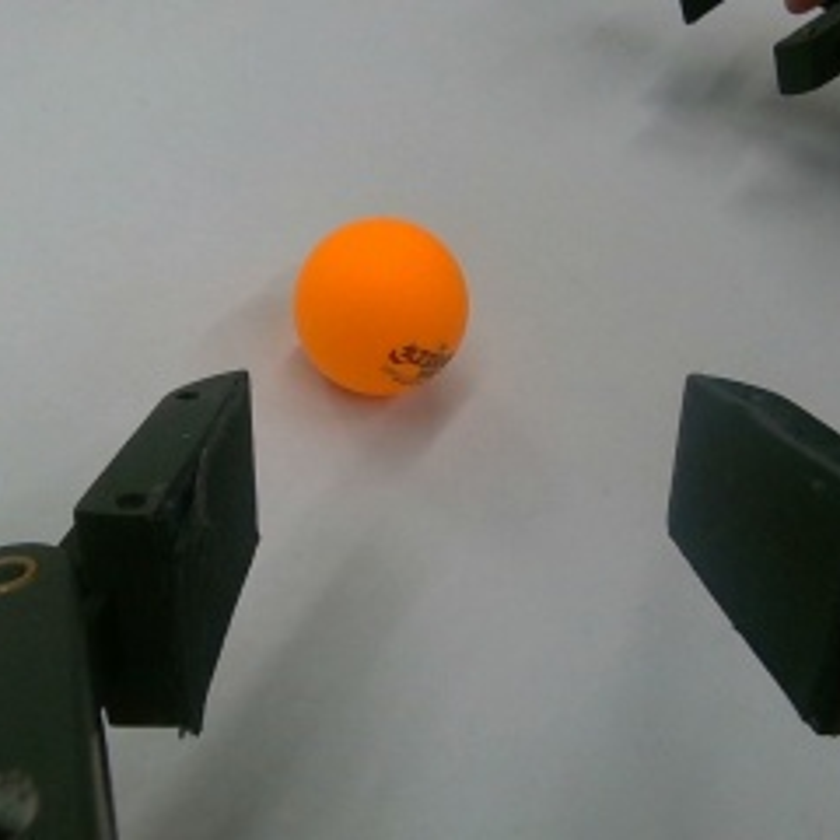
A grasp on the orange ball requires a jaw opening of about 4 cm.
